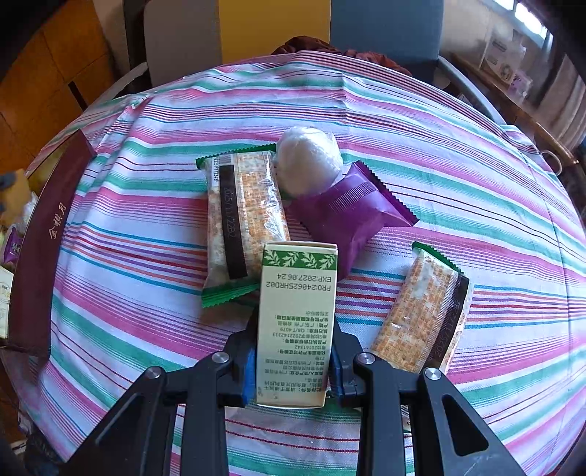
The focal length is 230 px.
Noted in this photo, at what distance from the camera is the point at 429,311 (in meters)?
0.103

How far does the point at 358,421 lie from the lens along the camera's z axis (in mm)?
98

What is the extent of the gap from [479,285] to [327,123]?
196 millimetres

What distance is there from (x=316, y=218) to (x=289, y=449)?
135 millimetres

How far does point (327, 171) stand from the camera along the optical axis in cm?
12.9

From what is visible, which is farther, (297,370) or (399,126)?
(399,126)

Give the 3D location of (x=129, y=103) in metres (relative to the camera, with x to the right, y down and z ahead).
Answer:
(-0.290, -0.273, 0.250)

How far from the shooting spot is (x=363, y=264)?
13.6 centimetres

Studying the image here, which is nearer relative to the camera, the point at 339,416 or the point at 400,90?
the point at 339,416

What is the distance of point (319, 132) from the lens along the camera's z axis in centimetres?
14.0

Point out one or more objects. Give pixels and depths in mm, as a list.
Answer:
- purple packet (348, 212): 118 mm
- white wrapped ball (310, 165): 133 mm
- striped tablecloth (458, 183): 163 mm

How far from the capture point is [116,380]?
0.336 feet

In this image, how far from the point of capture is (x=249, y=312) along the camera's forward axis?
12.6 centimetres

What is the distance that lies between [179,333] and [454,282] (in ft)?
0.551

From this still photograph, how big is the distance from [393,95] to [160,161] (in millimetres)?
290

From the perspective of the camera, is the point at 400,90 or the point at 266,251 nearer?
the point at 266,251

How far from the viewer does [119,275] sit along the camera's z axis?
5.28 inches

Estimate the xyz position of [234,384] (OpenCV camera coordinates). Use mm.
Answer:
(-20, 45, 69)
